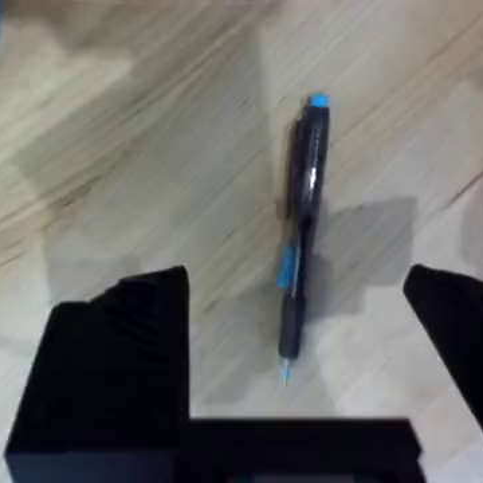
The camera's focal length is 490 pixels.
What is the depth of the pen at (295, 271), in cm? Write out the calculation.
True span ≈ 15.0 cm
Opposite edges: (285, 380), (313, 93)
Apparent span = √((313 - 285)² + (380 - 93)²) = 288 px
Distance = focal length × true span / apparent span = 490 × 15.0 / 288 = 25.5 cm
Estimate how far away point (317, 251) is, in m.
0.25
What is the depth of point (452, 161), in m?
0.25
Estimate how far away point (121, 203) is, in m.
0.23
